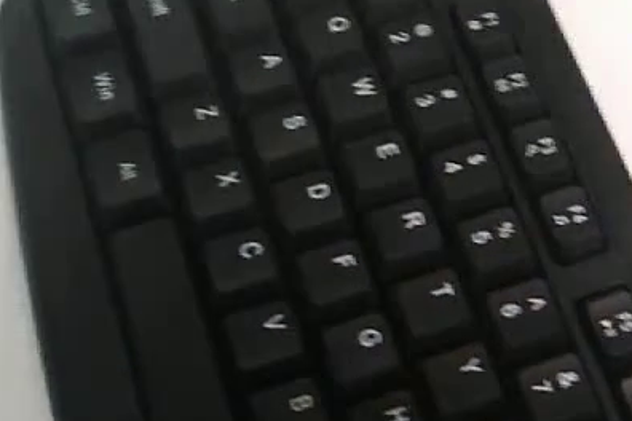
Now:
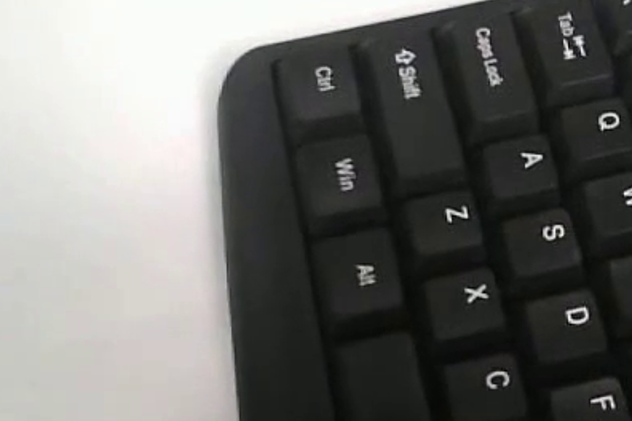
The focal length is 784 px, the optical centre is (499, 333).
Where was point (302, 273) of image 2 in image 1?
[71, 176]
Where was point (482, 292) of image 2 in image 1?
[234, 177]
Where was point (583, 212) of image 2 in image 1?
[319, 104]
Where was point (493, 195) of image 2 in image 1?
[238, 93]
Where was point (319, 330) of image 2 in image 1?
[90, 224]
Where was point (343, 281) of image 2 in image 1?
[109, 178]
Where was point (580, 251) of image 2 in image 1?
[318, 136]
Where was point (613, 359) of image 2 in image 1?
[352, 225]
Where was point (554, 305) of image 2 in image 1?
[297, 183]
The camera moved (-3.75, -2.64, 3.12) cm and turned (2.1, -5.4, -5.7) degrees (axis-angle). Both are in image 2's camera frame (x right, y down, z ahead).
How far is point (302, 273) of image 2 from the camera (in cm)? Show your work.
Match in image 1: (71, 176)
Lens distortion: small
With the camera's turn undone = (71, 176) rotated by (-2.1, 5.4, 5.7) degrees = (180, 176)
Disparity in x = 180 - 302 = -122 px
Pixels from centre = 180 - 499 = -319 px
Depth = (focal length × move right - pixels from centre × move ahead) / disparity = (784 × (-3.75) - (-319) × 3.12) / (-122) = (-2940 - (-995.28)) / (-122) = -1944.72 / (-122) = 15.9 cm
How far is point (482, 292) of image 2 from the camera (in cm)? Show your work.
Match in image 1: (234, 177)
Lens distortion: small
With the camera's turn undone = (234, 177) rotated by (-2.1, 5.4, 5.7) degrees = (330, 189)
Disparity in x = 330 - 482 = -152 px
Pixels from centre = 330 - 499 = -169 px
Depth = (focal length × move right - pixels from centre × move ahead) / disparity = (784 × (-3.75) - (-169) × 3.12) / (-152) = (-2940 - (-527.28)) / (-152) = -2412.72 / (-152) = 15.9 cm
